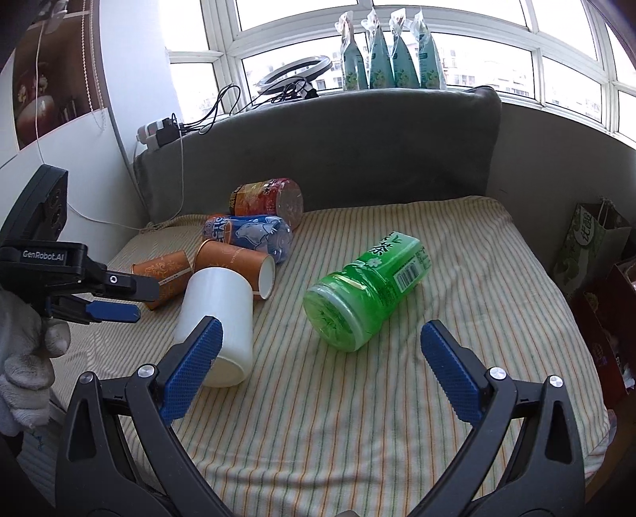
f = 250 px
> Looking at this photo, would you say the point at (447, 242) is nearer to the camera than the point at (233, 309)? (yes/no)
no
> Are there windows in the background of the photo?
Yes, there are.
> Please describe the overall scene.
The scene is an indoor space beside a curved row of bright windows, with a striped cloth surface backed by a grey padded panel. Plastic bottles and cups lie on the cloth, while several upright packages stand near the windows. Black gripping devices with blue pads are visible in the foreground and at the left.
> Depth of the green bottle at (366, 290) from the viewer?
178 mm
> Can you estimate how far the point at (447, 242) is from the green bottle at (366, 290)?
167 mm
> How far does the point at (222, 142) lie from the point of view of this shot?
408 mm
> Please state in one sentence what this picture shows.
A gripper with blue pads is positioned over a striped cloth surface on which several bottles and cups are lying.
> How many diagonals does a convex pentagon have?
Five diagonals.
